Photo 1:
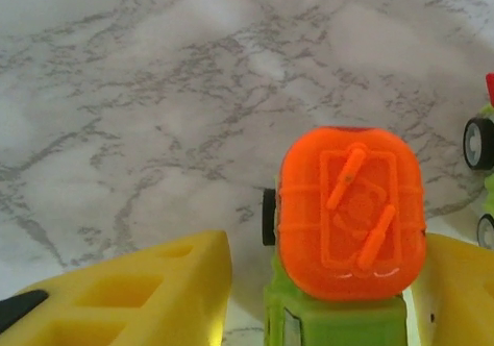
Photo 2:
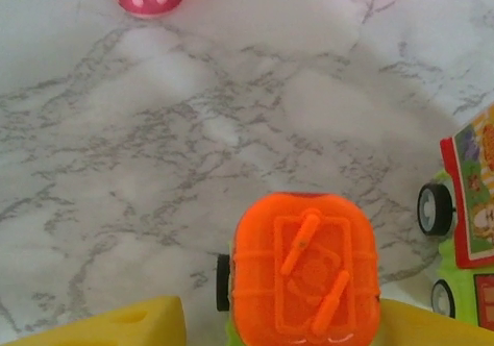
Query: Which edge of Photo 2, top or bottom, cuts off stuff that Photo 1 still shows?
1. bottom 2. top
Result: 1
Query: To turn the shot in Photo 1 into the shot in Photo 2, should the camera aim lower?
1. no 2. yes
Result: 1
